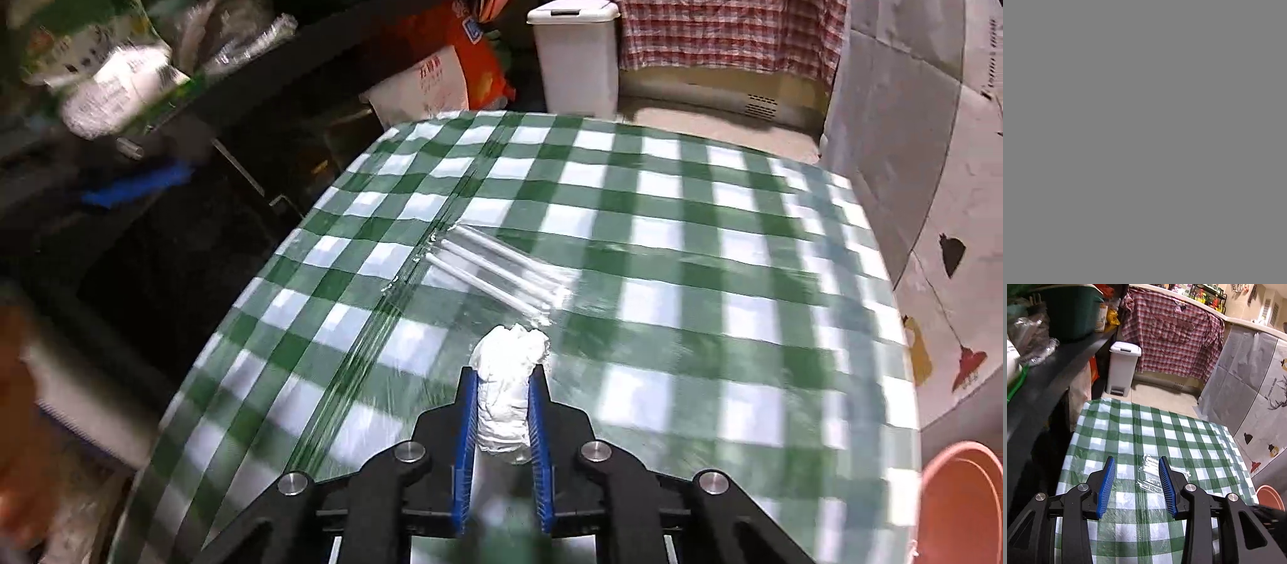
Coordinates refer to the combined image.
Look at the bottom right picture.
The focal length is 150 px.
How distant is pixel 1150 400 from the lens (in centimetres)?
107.6

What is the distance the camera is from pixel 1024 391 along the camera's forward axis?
0.119m

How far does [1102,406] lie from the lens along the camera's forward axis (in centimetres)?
37.2

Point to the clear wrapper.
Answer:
(1152,473)

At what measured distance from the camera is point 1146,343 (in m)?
0.942

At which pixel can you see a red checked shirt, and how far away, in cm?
(1173, 333), 91.2 cm

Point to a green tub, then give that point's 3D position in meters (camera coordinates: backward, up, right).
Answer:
(1074, 309), at (-0.229, 0.268, -0.165)

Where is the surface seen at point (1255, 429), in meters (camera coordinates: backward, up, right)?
(-0.603, -0.026, 0.570)

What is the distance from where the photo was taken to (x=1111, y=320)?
30.47 inches

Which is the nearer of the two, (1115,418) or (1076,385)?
(1115,418)

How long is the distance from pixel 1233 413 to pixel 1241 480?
0.585 meters

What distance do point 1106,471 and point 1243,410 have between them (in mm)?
852

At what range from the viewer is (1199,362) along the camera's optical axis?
3.527 feet

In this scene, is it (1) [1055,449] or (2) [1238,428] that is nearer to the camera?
(1) [1055,449]

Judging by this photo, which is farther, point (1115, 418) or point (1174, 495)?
point (1115, 418)

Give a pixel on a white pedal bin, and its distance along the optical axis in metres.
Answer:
[1123,366], 0.856 metres

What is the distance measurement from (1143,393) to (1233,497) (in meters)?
1.102

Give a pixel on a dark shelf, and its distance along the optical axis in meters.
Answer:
(1062, 350), 0.233 meters

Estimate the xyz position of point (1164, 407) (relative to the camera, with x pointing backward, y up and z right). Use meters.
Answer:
(-1.063, 0.120, 0.127)

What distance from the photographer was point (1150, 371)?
110.2 centimetres

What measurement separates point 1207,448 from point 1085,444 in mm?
310

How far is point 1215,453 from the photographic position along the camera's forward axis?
36.7cm
